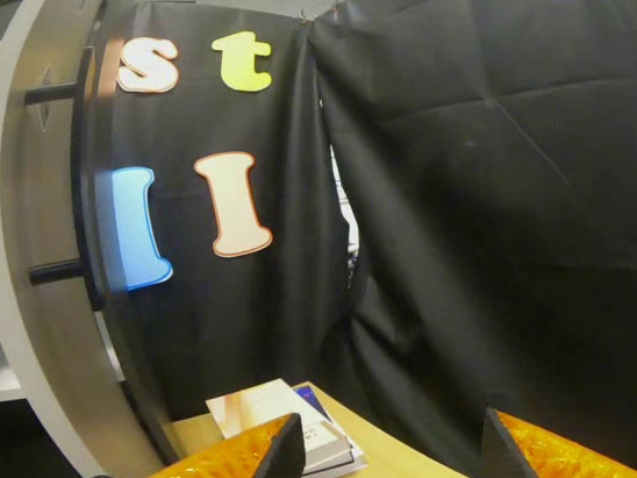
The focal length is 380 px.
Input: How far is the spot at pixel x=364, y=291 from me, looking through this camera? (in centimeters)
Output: 108.5
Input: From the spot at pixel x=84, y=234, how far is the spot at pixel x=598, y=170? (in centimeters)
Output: 72.1
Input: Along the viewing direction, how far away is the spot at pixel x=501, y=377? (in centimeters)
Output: 67.9
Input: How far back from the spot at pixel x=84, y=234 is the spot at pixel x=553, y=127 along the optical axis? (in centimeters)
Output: 23.0
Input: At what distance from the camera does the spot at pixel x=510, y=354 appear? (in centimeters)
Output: 67.2
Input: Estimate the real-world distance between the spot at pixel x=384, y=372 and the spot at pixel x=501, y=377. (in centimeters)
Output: 38.8
